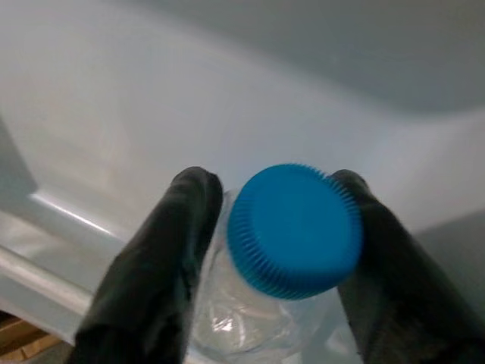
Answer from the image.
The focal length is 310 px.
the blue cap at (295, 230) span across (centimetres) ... 3
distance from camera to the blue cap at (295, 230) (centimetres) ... 7
